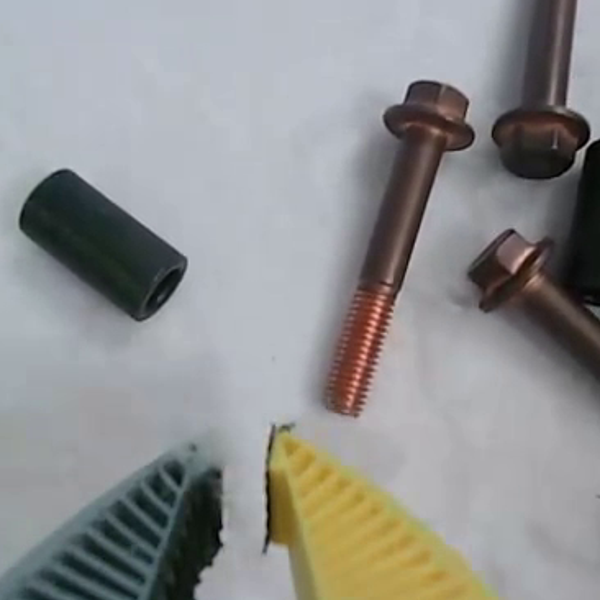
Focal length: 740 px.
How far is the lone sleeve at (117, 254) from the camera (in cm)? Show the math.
Actual size ~ 3.9 cm
Edge pixels: (33, 189), (170, 296)
Size in the image = sqrt((170 - 33)**2 + (296 - 189)**2) = 174 px
Distance from the camera = focal length * actual size / size in the image = 740 * 3.9 / 174 = 16.6 cm
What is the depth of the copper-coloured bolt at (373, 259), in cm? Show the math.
Actual size ~ 7.0 cm
Edge pixels: (329, 367), (446, 85)
Size in the image = sqrt((446 - 329)**2 + (367 - 85)**2) = 305 px
Distance from the camera = focal length * actual size / size in the image = 740 * 7.0 / 305 = 17.0 cm
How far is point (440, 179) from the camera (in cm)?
18.1
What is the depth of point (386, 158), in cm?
18.2
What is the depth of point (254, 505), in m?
0.17
